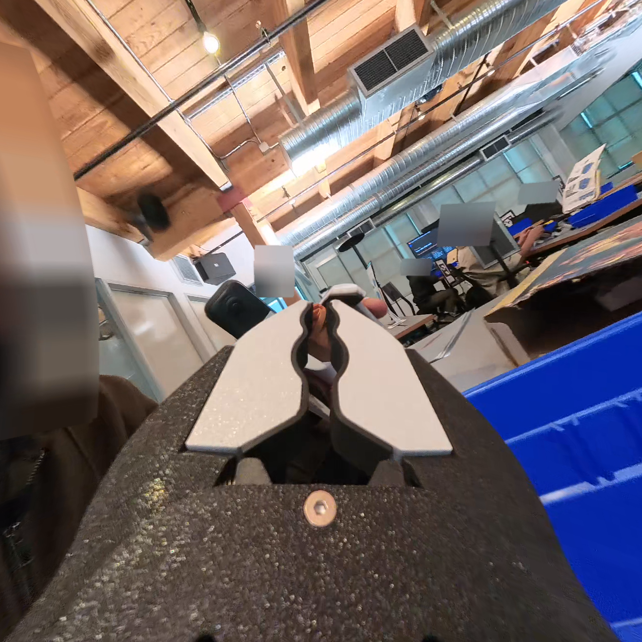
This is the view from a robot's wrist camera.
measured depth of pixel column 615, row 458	108 mm
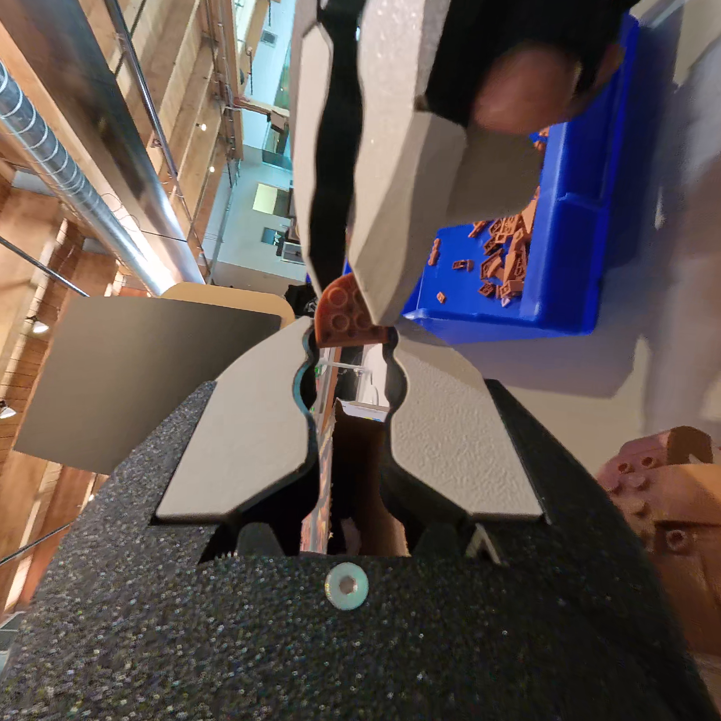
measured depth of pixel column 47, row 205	2978 mm
